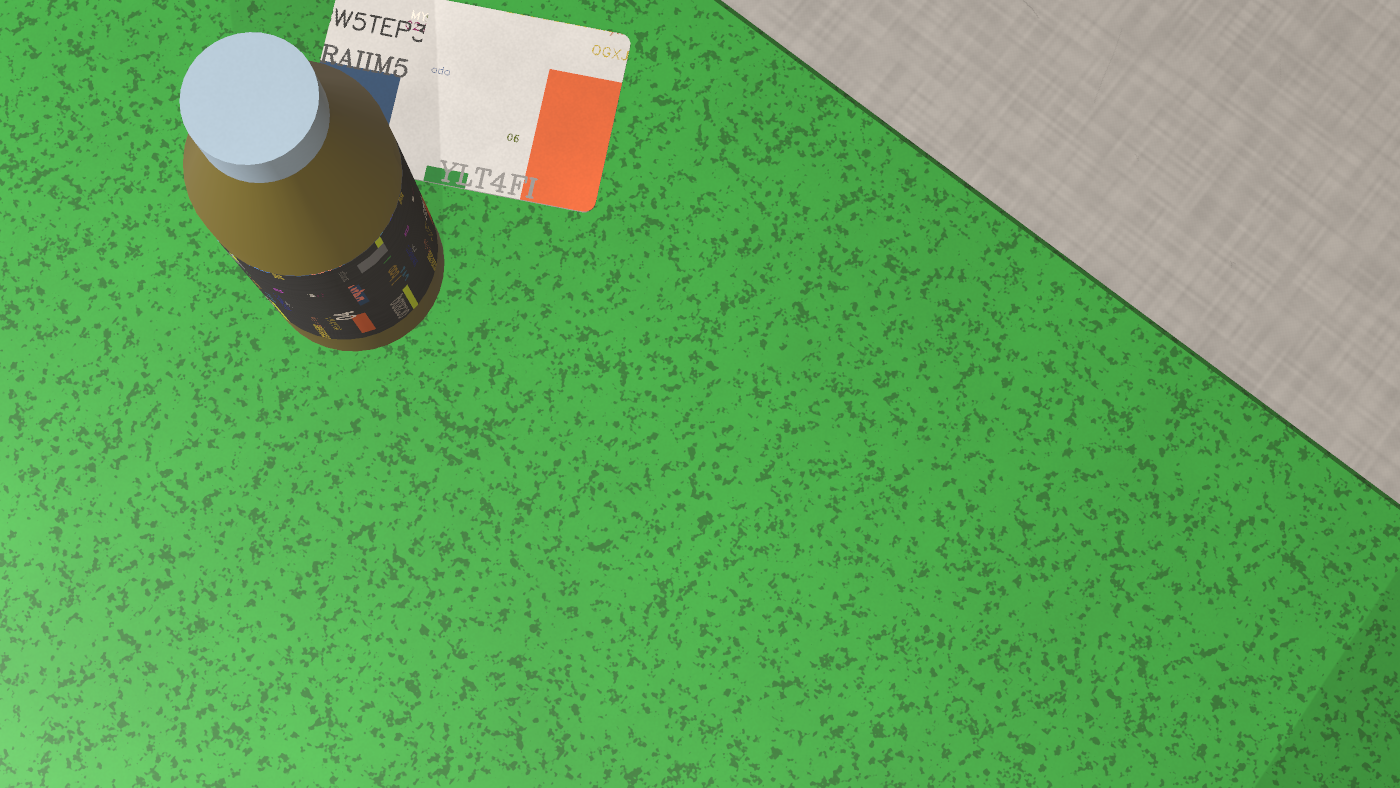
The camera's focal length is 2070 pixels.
- Please estimate how far the card @ (487,94) lies from point (877,12). In millimeters, please.
= 745
- Between point (1296,223) and point (1132,166), what's the distance in millimeters?
= 106
- Q: distance between point (449,126) and the bottle @ (308,192) in millimeters?
= 128
- What's the depth to point (877,12) in millimeters?
= 1299
- what is distance of point (576,167) to the camera
In millimeters, please.
= 586
- How long would a straight line from point (345,300) to point (576,167) be in millimeters?
= 92
- From this vantage point, how far off is the card @ (487,94) in millimeters?
= 591
